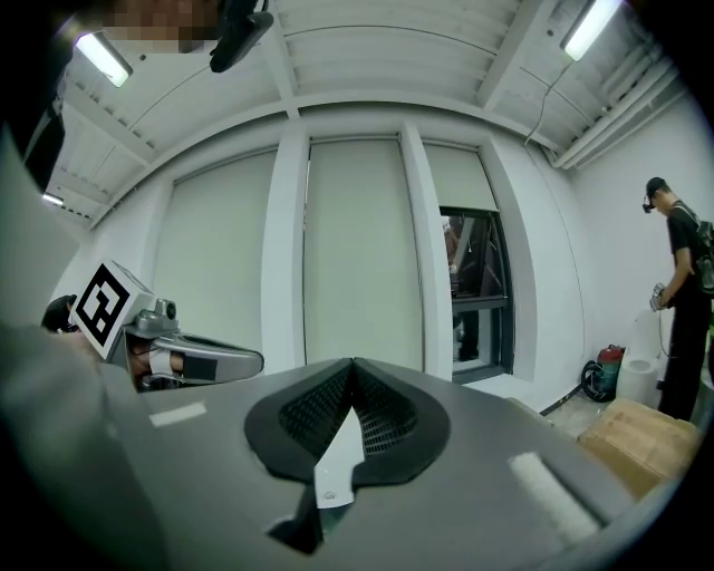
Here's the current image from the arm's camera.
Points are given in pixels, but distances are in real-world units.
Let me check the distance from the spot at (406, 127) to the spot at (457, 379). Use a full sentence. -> The spot at (406, 127) and the spot at (457, 379) are 208.6 cm apart.
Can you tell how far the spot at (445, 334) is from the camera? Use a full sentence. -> The depth of the spot at (445, 334) is 85.0 cm.
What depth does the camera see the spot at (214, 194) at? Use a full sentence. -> The range from the camera to the spot at (214, 194) is 118.3 cm.
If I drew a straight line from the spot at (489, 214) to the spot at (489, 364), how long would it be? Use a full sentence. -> The 3D distance between the spot at (489, 214) and the spot at (489, 364) comes to 137.4 cm.
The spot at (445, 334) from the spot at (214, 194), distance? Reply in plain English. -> Straight-line distance, the spot at (445, 334) to the spot at (214, 194): 214.2 cm.
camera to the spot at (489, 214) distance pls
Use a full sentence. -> The depth of the spot at (489, 214) is 121.7 cm.
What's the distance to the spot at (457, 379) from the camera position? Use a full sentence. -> From the look of it, the spot at (457, 379) is 112.0 cm from the camera.
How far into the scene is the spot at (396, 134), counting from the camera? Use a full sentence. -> In camera coordinates, the spot at (396, 134) has a depth of 119.4 cm.
